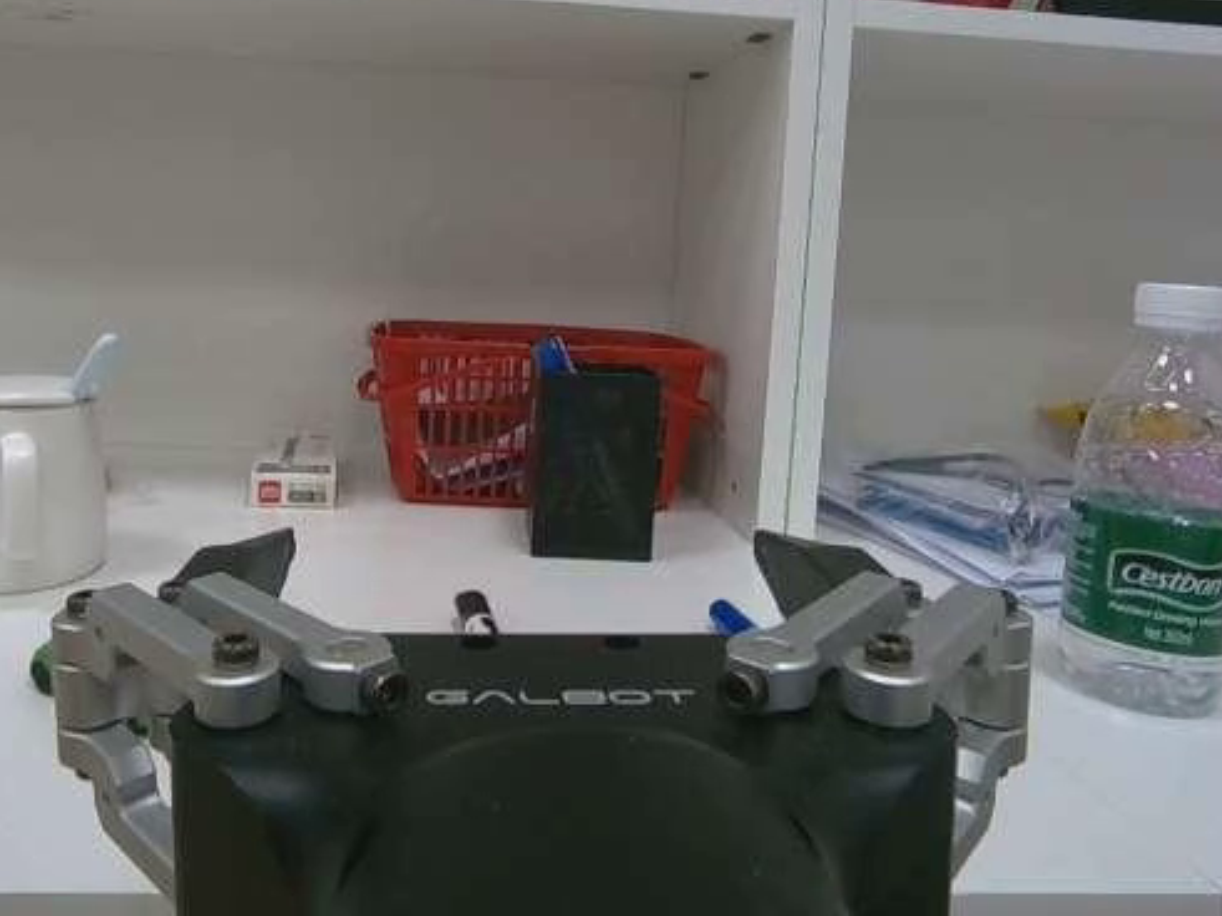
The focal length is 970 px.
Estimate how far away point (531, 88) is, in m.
0.796
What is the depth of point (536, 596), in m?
0.491
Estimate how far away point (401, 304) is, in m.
0.803
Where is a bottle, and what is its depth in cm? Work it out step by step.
Position in the image: (1156, 521)
Opposite edges: (1137, 710), (1180, 284)
Apparent size = sqrt((1180 - 1137)^2 + (710 - 284)^2) = 428 px
Physical size ≈ 17.4 cm
Depth = focal length * physical size / apparent size = 970 * 17.4 / 428 = 39.4 cm
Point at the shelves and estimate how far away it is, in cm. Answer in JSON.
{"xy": [528, 561], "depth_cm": 54.7}
